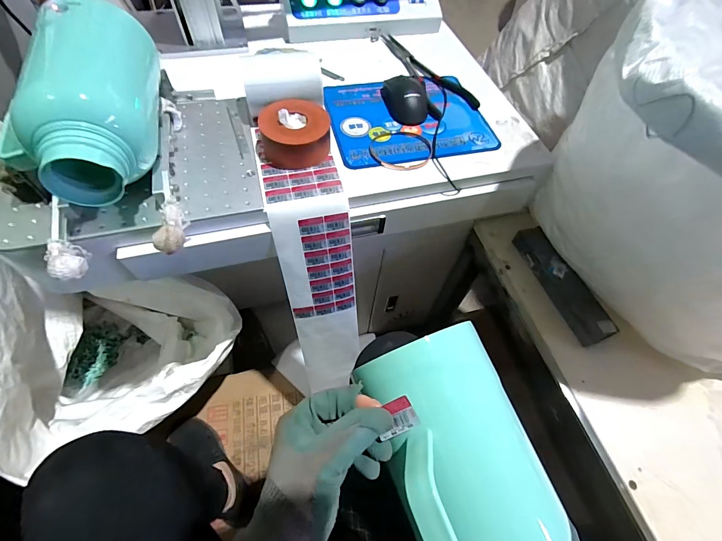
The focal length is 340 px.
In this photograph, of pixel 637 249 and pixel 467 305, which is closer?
pixel 637 249

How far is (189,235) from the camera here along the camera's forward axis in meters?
0.43

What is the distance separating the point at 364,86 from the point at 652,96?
425 mm

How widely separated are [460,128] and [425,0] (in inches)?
14.35

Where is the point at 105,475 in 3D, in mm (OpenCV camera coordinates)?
(-281, 226, 380)

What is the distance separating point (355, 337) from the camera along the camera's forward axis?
0.64m

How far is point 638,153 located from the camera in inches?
13.85

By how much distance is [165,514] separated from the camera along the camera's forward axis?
1.347ft

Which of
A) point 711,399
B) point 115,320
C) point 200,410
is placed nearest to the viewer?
point 711,399

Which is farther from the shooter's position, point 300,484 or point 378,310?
point 378,310

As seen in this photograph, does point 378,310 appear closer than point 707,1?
No

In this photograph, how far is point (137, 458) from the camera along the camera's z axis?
41.1 cm

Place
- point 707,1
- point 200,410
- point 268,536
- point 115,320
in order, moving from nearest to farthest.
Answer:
point 268,536, point 707,1, point 200,410, point 115,320

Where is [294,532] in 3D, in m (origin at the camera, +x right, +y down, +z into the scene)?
(-0.045, 0.179, 0.236)

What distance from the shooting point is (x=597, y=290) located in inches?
19.69

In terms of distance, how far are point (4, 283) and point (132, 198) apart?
0.41 meters

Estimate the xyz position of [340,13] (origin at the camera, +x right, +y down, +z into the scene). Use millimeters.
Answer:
(-40, -498, 669)

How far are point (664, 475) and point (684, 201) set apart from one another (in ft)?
1.15

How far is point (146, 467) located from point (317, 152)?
45.7cm

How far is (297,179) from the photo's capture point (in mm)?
484

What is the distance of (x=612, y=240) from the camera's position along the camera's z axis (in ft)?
1.40

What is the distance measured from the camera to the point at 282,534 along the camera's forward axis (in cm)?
23.3

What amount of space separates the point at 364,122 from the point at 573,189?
0.32m
